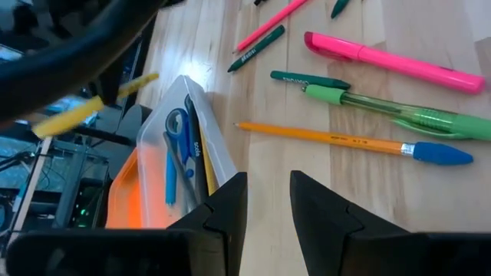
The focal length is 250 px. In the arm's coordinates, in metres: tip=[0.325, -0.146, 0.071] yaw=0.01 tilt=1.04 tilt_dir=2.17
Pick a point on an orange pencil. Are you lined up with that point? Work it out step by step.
Orange pencil: at (432, 152)
Going straight down, the gripper lands at: (349, 209)
Error right in the picture ~ 0.054 m
Error up in the picture ~ 0.021 m
Picture right, in the arm's axes = (cos(yaw), sin(yaw)) = (cos(0.01), sin(0.01)) = (1.000, 0.010)
Picture up, in the arm's axes = (-sin(yaw), cos(yaw)) = (-0.010, 1.000)
Move = error right * picture right + error up * picture up = 0.054 * (1.000, 0.010) + 0.021 * (-0.010, 1.000) = (0.054, 0.022) m
Goal = tip + move = (0.325, -0.146) + (0.054, 0.022) = (0.379, -0.124) m
Distance to move = sqrt(0.054**2 + 0.022**2) = 0.058 m
Lined up (within 0.02 m)? 0.058 >= 0.02, so no
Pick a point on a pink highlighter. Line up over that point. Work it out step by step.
Pink highlighter: at (334, 48)
Going straight down, the gripper lands at: (349, 209)
Error right in the picture ~ 0.017 m, ignoring height (the point only appears left of the landing spot because of the viewpoint)
Error up in the picture ~ 0.121 m
Picture right, in the arm's axes = (cos(yaw), sin(yaw)) = (cos(0.01), sin(0.01)) = (1.000, 0.010)
Picture up, in the arm's axes = (-sin(yaw), cos(yaw)) = (-0.010, 1.000)
Move = error right * picture right + error up * picture up = 0.017 * (1.000, 0.010) + 0.121 * (-0.010, 1.000) = (0.016, 0.121) m
Goal = tip + move = (0.325, -0.146) + (0.016, 0.121) = (0.341, -0.025) m
Distance to move = sqrt(0.016**2 + 0.121**2) = 0.122 m
Lined up before moving (within 0.02 m)? 0.122 >= 0.02, so no
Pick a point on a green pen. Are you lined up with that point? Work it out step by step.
Green pen: at (278, 31)
Going straight down, the gripper lands at: (349, 209)
Error right in the picture ~ -0.036 m
Error up in the picture ~ 0.186 m
Picture right, in the arm's axes = (cos(yaw), sin(yaw)) = (cos(0.01), sin(0.01)) = (1.000, 0.010)
Picture up, in the arm's axes = (-sin(yaw), cos(yaw)) = (-0.010, 1.000)
Move = error right * picture right + error up * picture up = -0.036 * (1.000, 0.010) + 0.186 * (-0.010, 1.000) = (-0.038, 0.186) m
Goal = tip + move = (0.325, -0.146) + (-0.038, 0.186) = (0.287, 0.040) m
Distance to move = sqrt((-0.038)**2 + 0.186**2) = 0.190 m
Lined up (within 0.02 m)? 0.190 >= 0.02, so no
